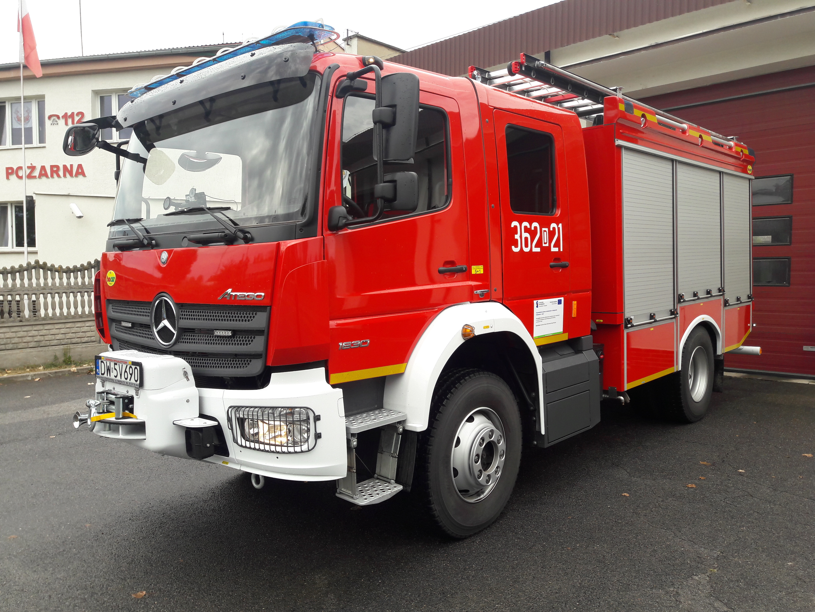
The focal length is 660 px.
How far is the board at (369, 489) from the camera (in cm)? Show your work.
Edges: (336, 495), (402, 486)
Physical size ≈ 36.1 cm
Apparent size = sqrt((402 - 336)^2 + (495 - 486)^2) = 67 px
Depth = focal length * physical size / apparent size = 660 * 36.1 / 67 = 355.6 cm
